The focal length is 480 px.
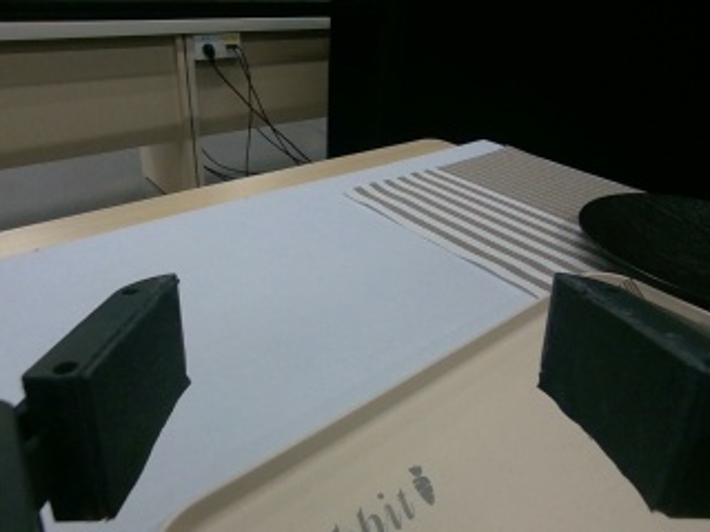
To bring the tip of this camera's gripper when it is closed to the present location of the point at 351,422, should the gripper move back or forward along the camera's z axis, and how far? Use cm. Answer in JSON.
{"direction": "forward", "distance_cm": 13.7}

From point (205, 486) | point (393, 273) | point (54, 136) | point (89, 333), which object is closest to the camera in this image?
point (89, 333)

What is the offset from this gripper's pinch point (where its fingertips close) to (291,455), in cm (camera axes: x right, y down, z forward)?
(-3.3, 8.4, 11.6)

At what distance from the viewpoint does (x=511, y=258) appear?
1.420 ft

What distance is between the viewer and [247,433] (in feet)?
0.816

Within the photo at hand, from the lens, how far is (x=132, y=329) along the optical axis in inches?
2.92

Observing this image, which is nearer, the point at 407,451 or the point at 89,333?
the point at 89,333

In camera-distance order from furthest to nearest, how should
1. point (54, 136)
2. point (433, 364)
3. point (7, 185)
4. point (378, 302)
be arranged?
point (7, 185) → point (54, 136) → point (378, 302) → point (433, 364)

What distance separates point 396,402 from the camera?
27.0 centimetres

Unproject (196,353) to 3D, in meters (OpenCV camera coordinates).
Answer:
(-0.100, 0.055, 0.299)

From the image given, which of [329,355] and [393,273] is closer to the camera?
[329,355]

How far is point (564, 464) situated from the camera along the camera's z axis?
246mm

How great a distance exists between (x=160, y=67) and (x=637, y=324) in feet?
6.003

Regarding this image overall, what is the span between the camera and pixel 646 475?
0.078m

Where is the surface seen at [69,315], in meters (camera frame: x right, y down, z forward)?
(-0.195, 0.034, 0.317)

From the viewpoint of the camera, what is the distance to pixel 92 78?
4.872 ft

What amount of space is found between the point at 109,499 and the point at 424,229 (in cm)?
42.0

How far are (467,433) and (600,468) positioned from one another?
0.216ft

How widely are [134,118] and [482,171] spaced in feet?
4.648

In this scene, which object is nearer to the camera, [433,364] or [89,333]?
[89,333]

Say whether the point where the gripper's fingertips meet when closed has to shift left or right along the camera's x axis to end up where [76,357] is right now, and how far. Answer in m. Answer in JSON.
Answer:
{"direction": "left", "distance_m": 0.042}

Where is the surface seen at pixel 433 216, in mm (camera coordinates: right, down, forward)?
(79, -51, 498)

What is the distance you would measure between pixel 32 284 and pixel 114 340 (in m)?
0.344

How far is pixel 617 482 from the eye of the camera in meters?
0.241

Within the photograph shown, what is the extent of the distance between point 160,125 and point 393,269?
61.96 inches

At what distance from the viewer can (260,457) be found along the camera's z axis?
0.238 m

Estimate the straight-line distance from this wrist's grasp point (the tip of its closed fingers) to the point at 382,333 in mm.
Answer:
221
